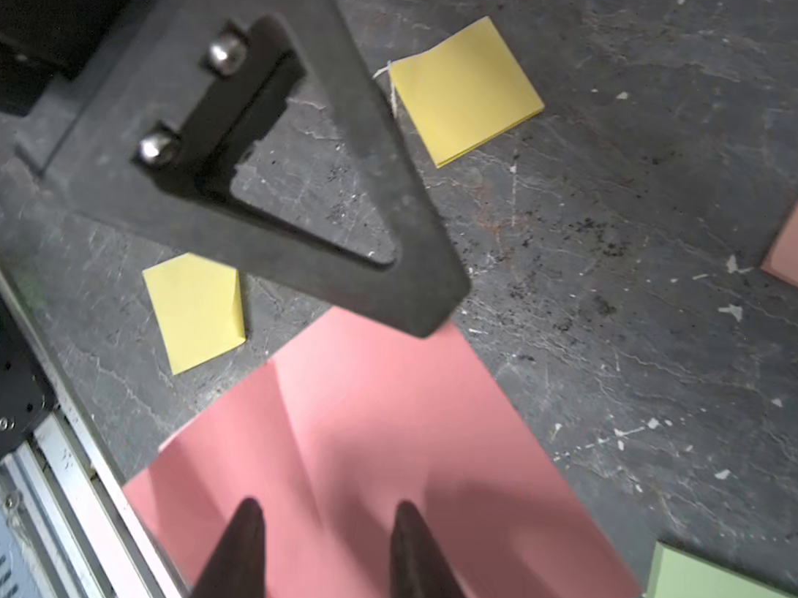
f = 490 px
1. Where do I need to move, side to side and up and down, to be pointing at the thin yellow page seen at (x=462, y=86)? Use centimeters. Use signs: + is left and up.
(-8.7, 2.6)
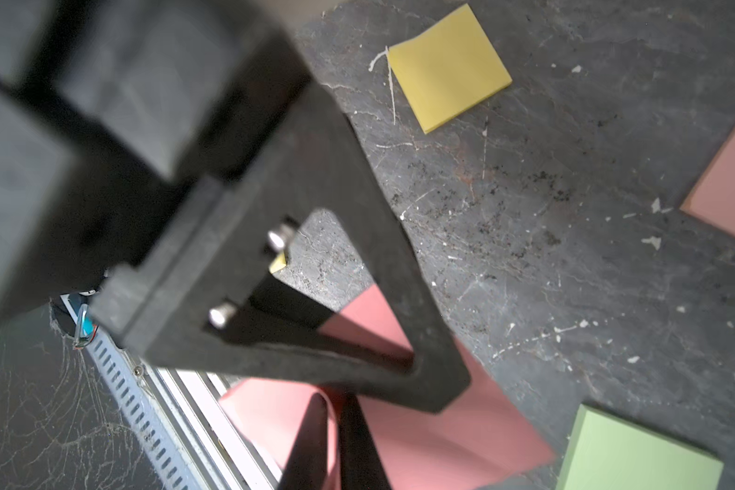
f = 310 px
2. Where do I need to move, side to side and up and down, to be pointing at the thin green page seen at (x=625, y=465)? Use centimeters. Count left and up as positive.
(-20.2, -15.0)
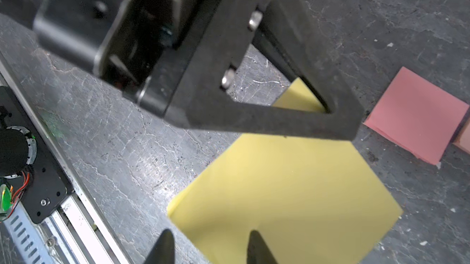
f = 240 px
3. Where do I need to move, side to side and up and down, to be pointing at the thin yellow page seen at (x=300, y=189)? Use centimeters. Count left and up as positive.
(-3.7, 1.1)
